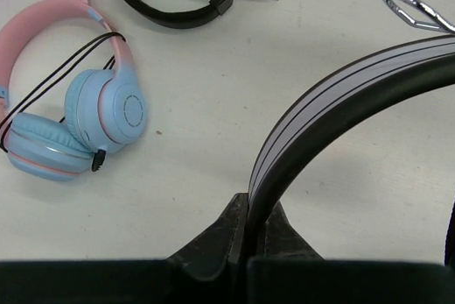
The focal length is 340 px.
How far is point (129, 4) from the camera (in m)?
0.387
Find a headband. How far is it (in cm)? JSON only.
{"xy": [68, 1], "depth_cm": 37.6}
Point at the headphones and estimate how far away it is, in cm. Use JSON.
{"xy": [105, 109], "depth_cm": 33.0}
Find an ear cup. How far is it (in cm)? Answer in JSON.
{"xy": [43, 148], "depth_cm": 32.7}
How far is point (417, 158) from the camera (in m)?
0.401
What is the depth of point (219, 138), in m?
0.405
